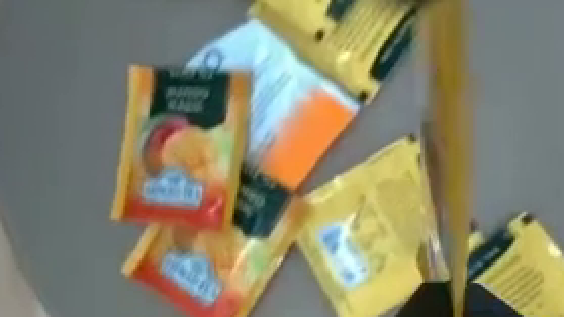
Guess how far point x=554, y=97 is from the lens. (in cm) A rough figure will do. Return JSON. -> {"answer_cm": 29}
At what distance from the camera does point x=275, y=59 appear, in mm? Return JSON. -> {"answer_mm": 315}
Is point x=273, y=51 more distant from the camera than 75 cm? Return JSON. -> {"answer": false}
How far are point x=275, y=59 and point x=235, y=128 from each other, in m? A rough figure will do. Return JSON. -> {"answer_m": 0.04}
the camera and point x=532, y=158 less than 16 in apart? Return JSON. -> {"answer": true}
